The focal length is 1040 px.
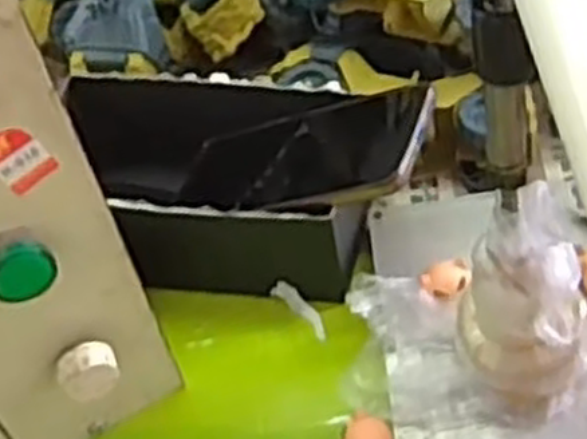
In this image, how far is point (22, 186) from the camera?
16.87 inches

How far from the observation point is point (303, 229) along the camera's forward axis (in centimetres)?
54.9

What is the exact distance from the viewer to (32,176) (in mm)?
428

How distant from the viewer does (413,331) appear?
534 millimetres

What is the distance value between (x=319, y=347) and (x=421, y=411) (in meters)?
0.072

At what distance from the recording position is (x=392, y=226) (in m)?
0.601

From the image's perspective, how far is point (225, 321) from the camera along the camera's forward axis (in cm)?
58.0

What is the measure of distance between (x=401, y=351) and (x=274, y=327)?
3.06 inches

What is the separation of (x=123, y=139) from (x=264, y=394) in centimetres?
18.5

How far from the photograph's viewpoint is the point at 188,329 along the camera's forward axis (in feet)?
1.907

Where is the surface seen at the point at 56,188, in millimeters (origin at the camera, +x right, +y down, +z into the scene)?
(-93, -13, 437)

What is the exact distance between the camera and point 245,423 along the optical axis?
0.540 m

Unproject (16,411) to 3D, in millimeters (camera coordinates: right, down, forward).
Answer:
(-125, 88, 502)

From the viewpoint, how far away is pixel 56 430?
1.722 feet

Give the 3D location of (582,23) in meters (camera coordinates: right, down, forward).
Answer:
(0.074, -0.051, 0.259)
